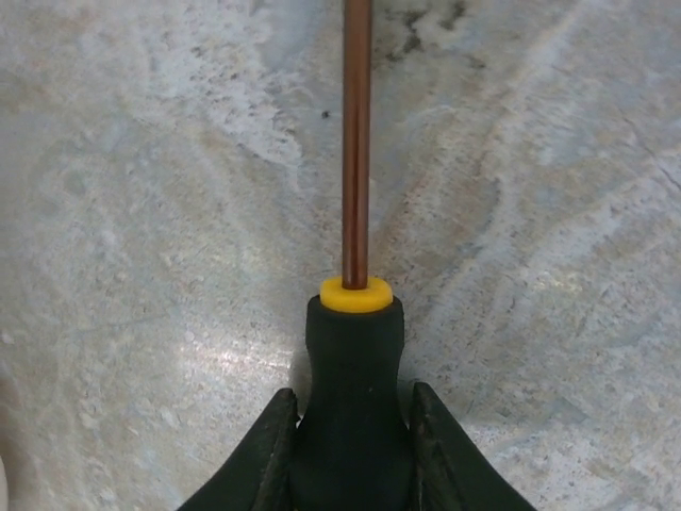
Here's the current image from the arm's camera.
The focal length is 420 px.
<question>Is the spot at pixel (577, 175) more than 2 inches from where the picture was taken?</question>
<answer>yep</answer>
<question>Quick one: depth of the spot at pixel (260, 87)?</question>
<answer>The spot at pixel (260, 87) sits about 3.2 inches away.</answer>
<question>What's the range from the camera to the spot at pixel (611, 278)?</question>
<answer>It's 3.3 inches away.</answer>
<question>Say which is nearer to the lens: the screwdriver seen at (351, 373) or the spot at pixel (143, 468).</question>
<answer>The screwdriver seen at (351, 373).</answer>
<question>how far the spot at pixel (400, 250) from the screwdriver seen at (351, 373)</question>
<answer>Close to 1.0 inches.</answer>
<question>What's the length of the vector from the spot at pixel (171, 227) to the spot at pixel (143, 468)?</question>
<answer>The distance is about 2.8 inches.</answer>
